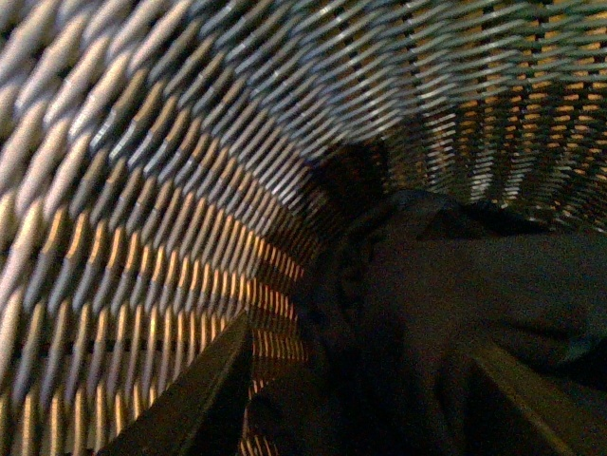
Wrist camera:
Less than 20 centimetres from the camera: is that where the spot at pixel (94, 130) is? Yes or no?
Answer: yes
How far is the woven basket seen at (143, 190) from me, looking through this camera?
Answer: It's 15.2 centimetres away.
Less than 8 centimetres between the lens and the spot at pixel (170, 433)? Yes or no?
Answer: yes
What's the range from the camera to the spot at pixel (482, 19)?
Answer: Roughly 17.5 centimetres.
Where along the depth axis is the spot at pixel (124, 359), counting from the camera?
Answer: Looks like 14.9 centimetres.
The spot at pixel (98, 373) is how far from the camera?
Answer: About 13.8 centimetres.
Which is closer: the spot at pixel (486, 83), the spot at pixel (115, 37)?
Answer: Going with the spot at pixel (115, 37).
